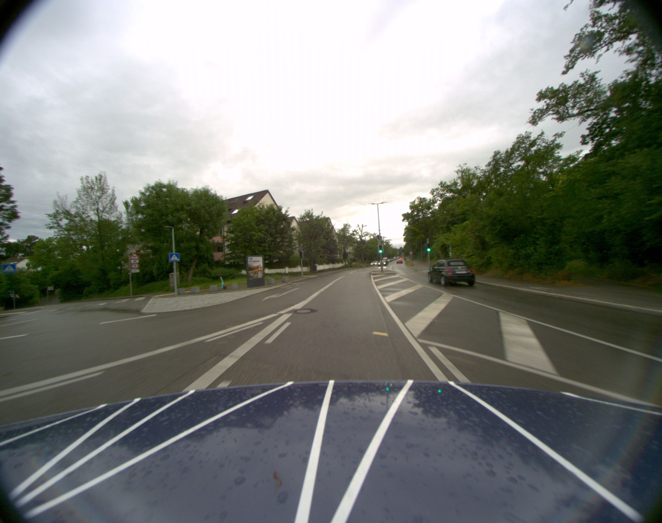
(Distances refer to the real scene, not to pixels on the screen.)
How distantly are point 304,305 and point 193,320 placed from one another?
150 inches

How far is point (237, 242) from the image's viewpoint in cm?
2815

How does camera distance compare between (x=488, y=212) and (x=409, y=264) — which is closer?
(x=488, y=212)

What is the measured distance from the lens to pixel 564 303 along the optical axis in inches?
315

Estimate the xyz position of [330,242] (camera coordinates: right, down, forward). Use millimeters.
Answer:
(-308, -4106, 43986)

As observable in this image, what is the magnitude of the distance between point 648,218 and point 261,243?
29.7 metres

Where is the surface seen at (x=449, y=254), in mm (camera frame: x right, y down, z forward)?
(14599, -1227, 28832)

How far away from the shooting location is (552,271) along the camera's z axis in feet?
39.3

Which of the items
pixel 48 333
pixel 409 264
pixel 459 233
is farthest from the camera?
pixel 409 264

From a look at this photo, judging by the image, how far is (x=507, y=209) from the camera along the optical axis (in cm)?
1417

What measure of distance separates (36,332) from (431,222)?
70.9 metres

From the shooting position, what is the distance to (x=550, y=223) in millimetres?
11210

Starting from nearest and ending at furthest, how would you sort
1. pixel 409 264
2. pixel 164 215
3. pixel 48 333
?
1. pixel 48 333
2. pixel 164 215
3. pixel 409 264

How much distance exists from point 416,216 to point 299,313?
218ft

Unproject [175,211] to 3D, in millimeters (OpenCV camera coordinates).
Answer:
(-14365, -4777, 21237)

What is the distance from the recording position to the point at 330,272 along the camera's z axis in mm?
35145

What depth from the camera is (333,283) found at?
17471 mm

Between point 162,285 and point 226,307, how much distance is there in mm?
20758

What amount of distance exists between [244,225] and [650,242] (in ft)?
104

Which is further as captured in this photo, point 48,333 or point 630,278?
point 630,278

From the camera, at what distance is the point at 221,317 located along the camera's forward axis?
312 inches

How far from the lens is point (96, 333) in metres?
6.86

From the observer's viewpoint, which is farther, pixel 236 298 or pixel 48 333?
pixel 236 298
